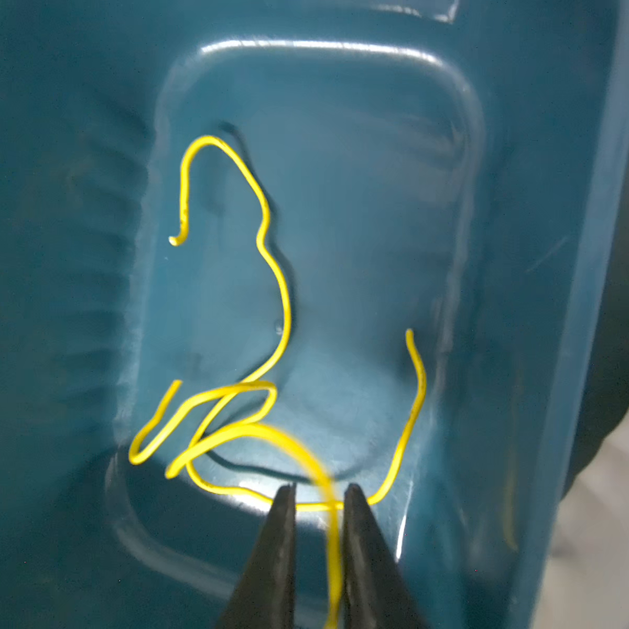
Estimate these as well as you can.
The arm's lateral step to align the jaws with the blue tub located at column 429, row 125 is 1.7 in right.
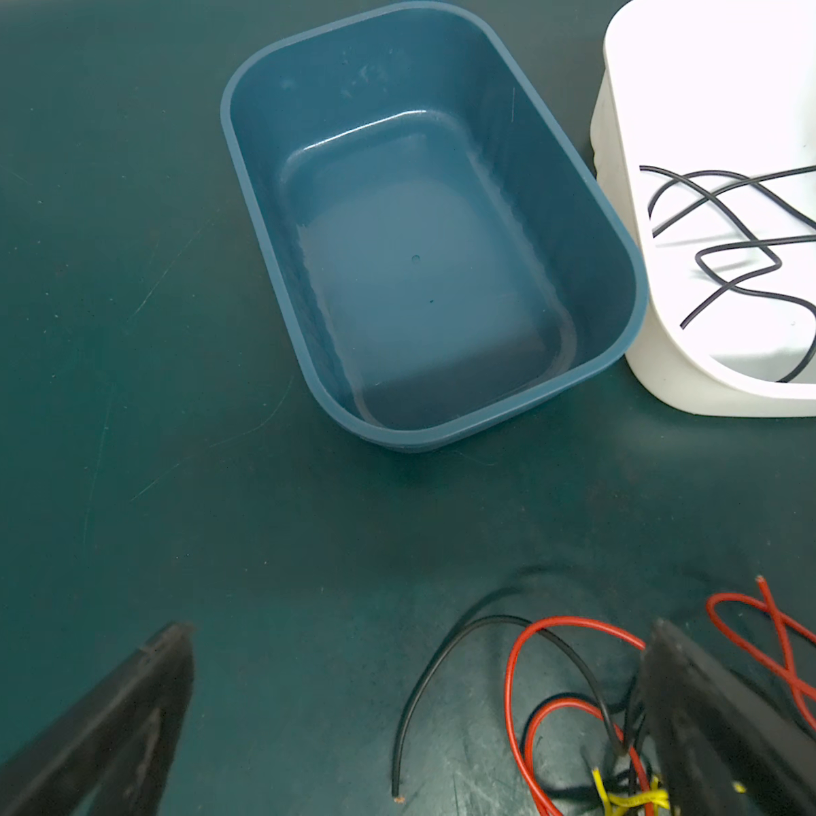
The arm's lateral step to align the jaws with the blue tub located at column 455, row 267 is 1.2 in right.
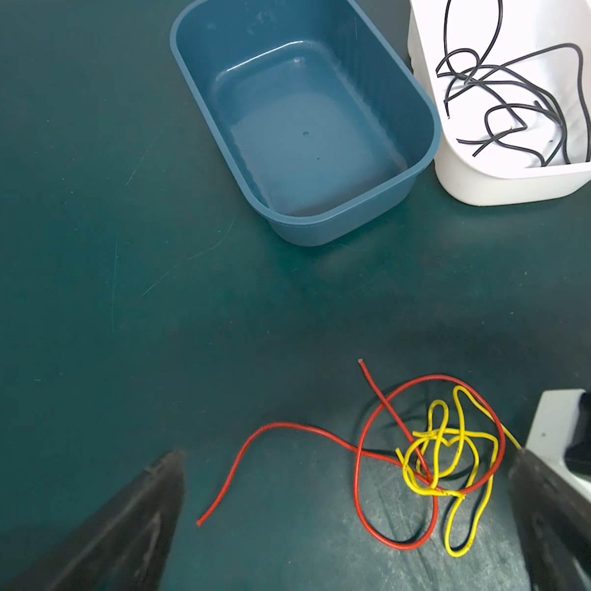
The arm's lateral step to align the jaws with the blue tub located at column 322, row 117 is 0.7 in left.
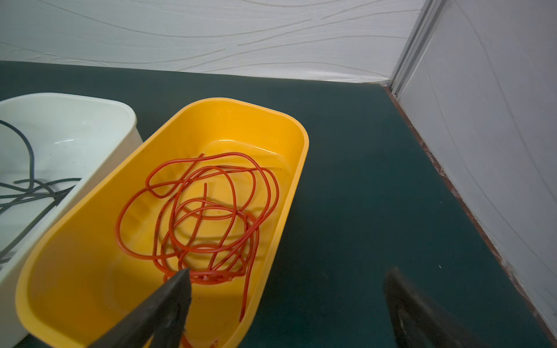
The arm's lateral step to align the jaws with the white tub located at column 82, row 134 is 11.0 in left.
